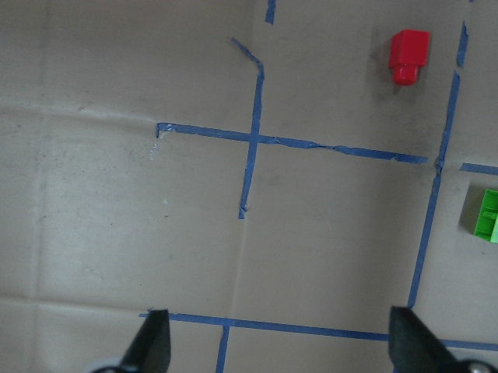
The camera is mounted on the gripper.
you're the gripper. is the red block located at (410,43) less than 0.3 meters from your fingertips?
No
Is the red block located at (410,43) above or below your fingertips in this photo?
Above
